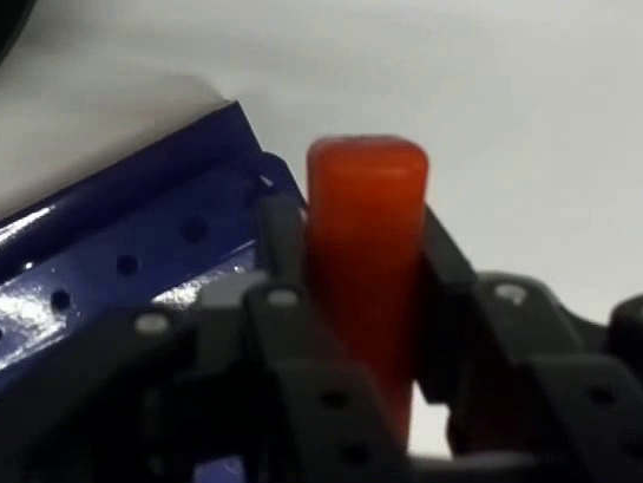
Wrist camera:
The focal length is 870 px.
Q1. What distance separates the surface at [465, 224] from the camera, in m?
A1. 0.335 metres

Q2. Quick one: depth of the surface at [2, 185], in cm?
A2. 30.6 centimetres

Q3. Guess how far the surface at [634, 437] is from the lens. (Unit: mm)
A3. 94 millimetres

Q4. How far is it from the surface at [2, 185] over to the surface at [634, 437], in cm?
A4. 26.2 centimetres

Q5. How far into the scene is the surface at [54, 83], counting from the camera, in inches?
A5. 12.0 inches

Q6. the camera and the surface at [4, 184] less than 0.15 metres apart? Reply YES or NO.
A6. NO

